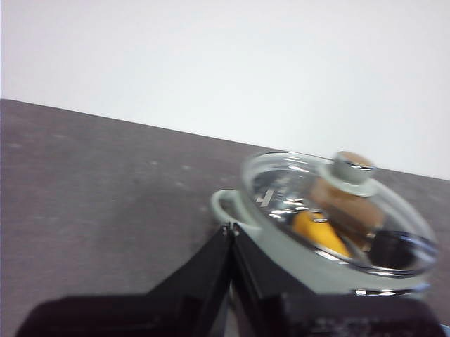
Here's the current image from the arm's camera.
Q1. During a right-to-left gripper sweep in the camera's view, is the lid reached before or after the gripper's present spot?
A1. before

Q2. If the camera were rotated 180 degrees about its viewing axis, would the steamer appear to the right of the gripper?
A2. no

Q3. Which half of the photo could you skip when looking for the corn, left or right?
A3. left

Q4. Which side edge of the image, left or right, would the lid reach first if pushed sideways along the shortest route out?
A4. right

